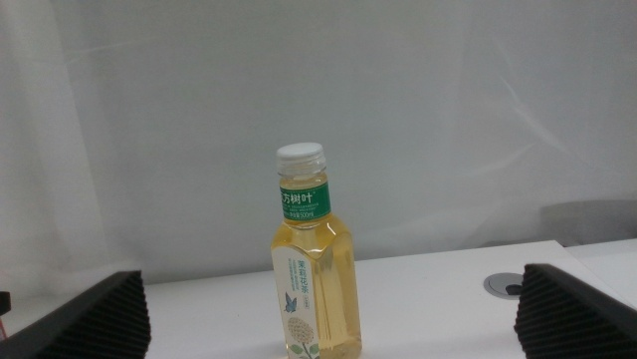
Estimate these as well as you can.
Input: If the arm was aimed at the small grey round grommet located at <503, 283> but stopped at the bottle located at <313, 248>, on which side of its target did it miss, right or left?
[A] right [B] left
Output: [B] left
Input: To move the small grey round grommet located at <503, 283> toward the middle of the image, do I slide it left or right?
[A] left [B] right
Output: [A] left
